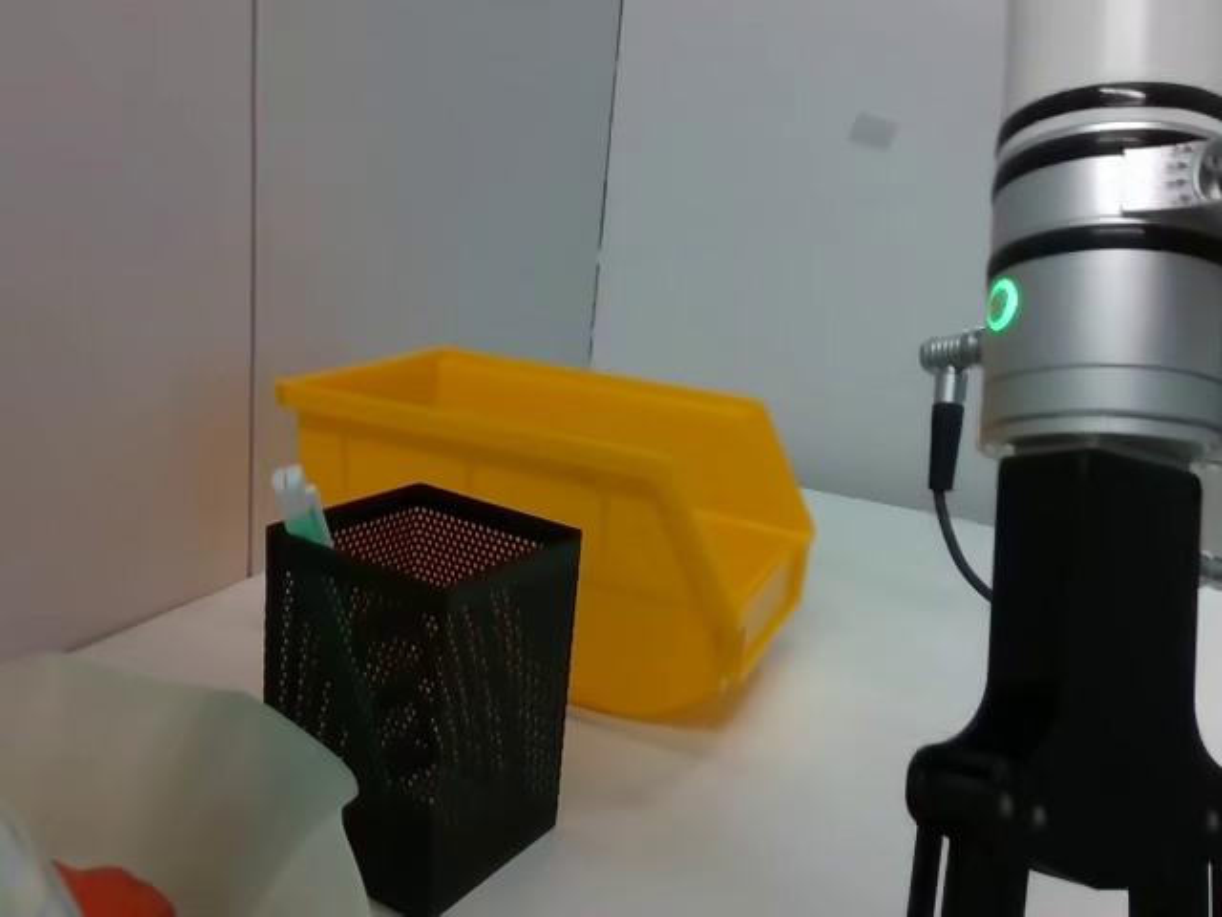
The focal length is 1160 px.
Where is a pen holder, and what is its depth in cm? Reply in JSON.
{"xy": [417, 648], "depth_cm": 33.4}
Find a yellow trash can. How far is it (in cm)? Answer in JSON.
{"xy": [673, 478], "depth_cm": 44.6}
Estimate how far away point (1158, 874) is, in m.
0.234
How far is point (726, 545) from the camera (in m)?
0.574
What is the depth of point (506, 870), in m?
0.388
